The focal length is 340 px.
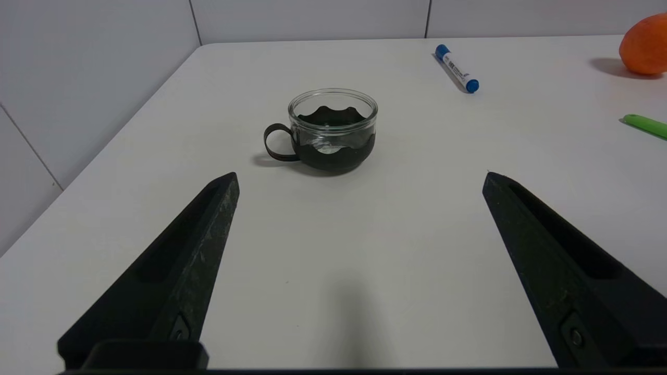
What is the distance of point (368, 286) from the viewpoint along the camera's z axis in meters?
0.227

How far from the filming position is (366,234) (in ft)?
0.858

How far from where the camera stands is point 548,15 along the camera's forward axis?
0.564 metres

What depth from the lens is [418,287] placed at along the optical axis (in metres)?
0.225

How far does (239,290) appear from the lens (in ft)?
0.747

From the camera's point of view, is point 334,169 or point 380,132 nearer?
point 334,169

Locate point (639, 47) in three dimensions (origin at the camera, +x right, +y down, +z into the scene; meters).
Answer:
(0.391, -0.182, 0.425)

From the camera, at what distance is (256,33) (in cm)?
59.3

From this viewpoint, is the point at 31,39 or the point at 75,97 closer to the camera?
the point at 31,39

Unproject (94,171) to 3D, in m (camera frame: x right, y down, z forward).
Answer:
(-0.238, -0.019, 0.333)

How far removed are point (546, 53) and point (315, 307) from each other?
0.545 m

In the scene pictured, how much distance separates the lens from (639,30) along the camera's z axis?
0.424 meters

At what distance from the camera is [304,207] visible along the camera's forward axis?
28.5cm

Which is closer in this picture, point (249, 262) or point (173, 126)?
point (249, 262)

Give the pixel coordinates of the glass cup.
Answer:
(333, 133)

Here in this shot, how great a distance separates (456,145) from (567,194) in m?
0.107

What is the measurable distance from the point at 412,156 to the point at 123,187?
0.911 ft

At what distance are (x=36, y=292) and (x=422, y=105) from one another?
403 millimetres
